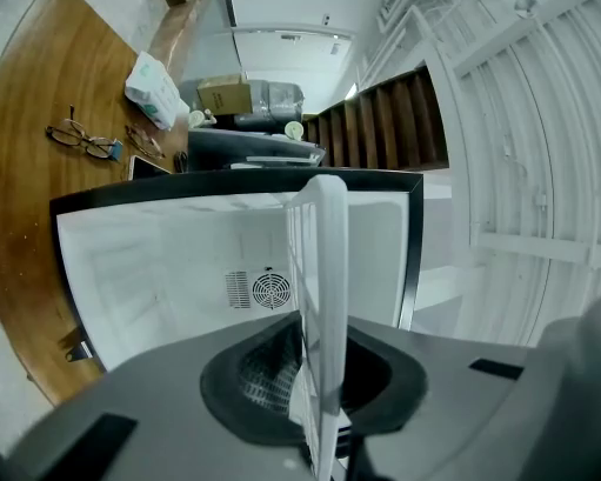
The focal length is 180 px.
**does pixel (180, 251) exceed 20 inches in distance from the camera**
No.

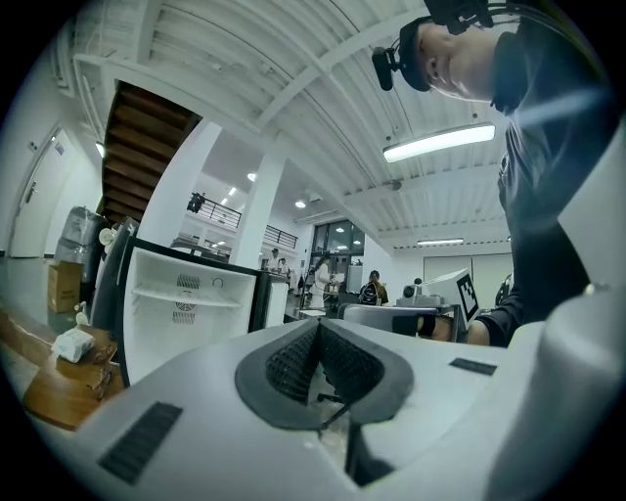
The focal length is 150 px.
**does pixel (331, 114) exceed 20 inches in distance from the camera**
Yes.

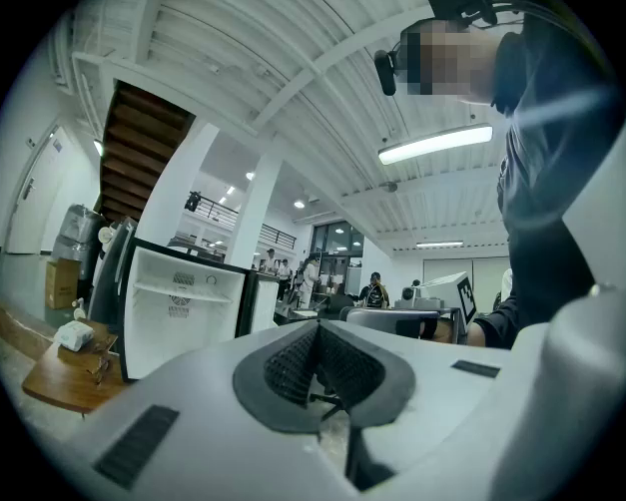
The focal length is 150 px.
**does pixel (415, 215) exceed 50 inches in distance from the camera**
Yes.

